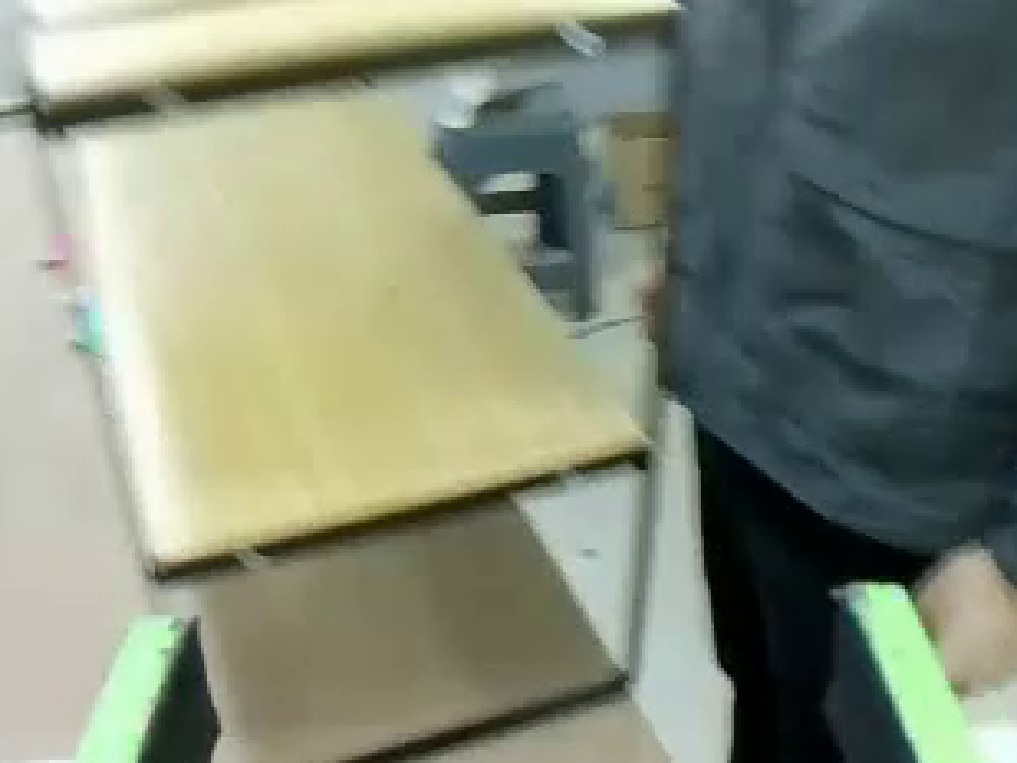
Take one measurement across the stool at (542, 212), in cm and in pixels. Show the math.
Physical size ≈ 48.3 cm
Opposite edges: (488, 103), (591, 309)
Apparent size = sqrt((591 - 488)^2 + (309 - 103)^2) = 230 px
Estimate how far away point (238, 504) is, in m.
0.45
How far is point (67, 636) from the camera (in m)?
0.59
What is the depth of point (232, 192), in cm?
65.6
